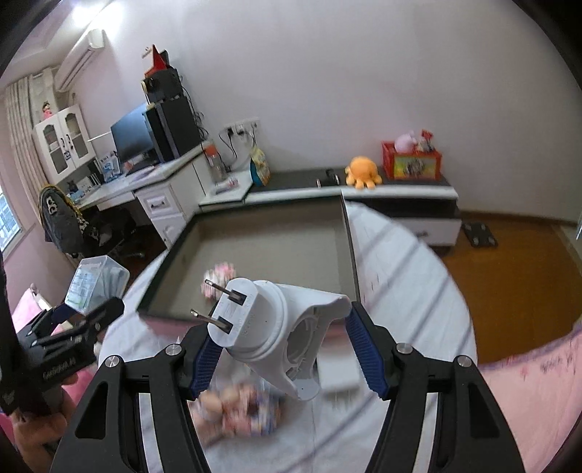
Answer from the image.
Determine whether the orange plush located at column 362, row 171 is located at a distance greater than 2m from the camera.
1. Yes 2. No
2
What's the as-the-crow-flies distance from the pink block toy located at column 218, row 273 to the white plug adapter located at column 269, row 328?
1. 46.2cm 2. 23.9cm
2
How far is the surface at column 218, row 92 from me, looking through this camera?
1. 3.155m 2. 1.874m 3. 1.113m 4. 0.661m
3
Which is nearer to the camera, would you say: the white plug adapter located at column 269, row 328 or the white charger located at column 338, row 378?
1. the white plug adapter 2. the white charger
1
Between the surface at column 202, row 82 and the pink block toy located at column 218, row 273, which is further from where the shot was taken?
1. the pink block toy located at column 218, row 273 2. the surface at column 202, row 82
2
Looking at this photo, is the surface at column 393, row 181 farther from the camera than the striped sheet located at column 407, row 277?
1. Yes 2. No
1
